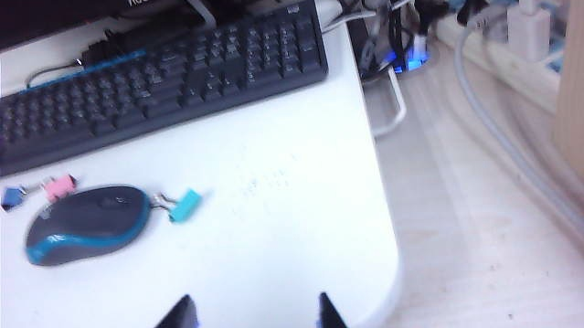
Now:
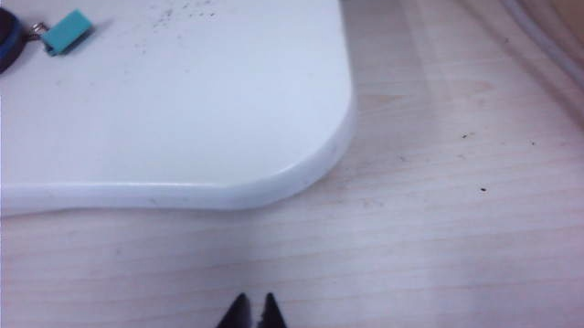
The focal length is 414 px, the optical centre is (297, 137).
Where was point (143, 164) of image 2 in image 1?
[255, 317]
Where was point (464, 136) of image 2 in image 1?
[492, 268]
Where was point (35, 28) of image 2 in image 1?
[157, 198]
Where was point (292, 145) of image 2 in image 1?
[359, 300]
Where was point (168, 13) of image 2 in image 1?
[254, 183]
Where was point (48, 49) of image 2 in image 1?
[170, 218]
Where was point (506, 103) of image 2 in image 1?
[523, 236]
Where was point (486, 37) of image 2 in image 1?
[501, 174]
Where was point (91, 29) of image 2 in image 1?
[199, 200]
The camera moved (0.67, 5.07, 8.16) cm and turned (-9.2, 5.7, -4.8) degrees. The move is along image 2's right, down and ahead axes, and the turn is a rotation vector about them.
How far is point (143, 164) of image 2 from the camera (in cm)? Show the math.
In image 1: (255, 317)
Lens distortion: small
Without the rotation = (255, 317) rotated by (9.2, -5.7, 4.8) degrees = (204, 239)
Disparity in y = 239 - 164 = 75 px
Pixels from centre = 239 - 137 = 102 px
Depth = (focal length · move down - pixels from centre · move ahead) / disparity = (414 · 5.07 - 102 · 8.16) / 75 = (2098.98 - 832.32) / 75 = 1266.66 / 75 = 16.9 cm
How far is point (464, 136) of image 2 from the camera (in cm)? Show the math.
In image 1: (492, 268)
Lens distortion: small
Without the rotation = (492, 268) rotated by (9.2, -5.7, 4.8) degrees = (430, 207)
Disparity in y = 207 - 136 = 71 px
Pixels from centre = 207 - 137 = 70 px
Depth = (focal length · move down - pixels from centre · move ahead) / disparity = (414 · 5.07 - 70 · 8.16) / 71 = (2098.98 - 571.2) / 71 = 1527.78 / 71 = 21.5 cm
